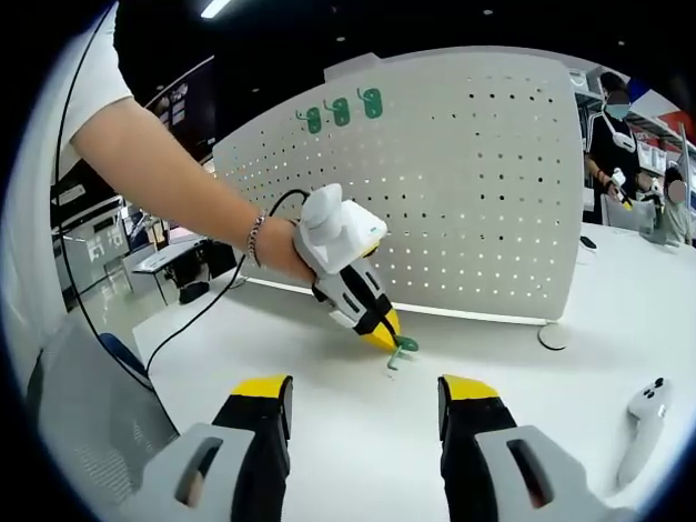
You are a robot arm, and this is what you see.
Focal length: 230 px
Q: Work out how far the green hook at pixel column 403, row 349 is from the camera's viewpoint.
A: 10.7 inches.
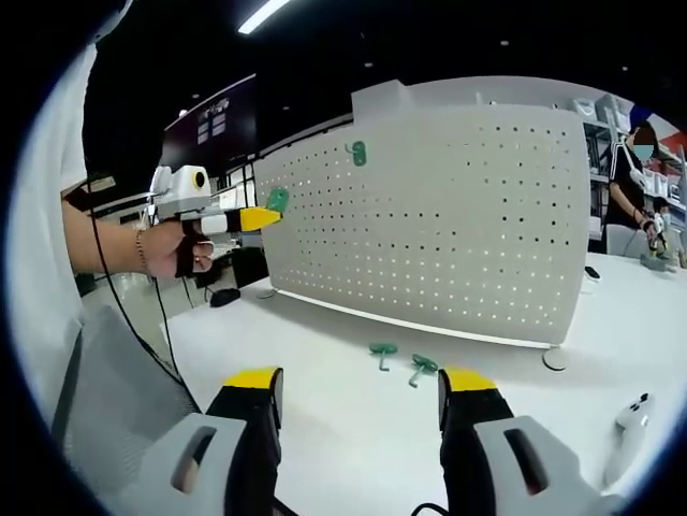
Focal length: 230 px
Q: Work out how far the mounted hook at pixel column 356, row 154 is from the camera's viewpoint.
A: 14.4 inches.
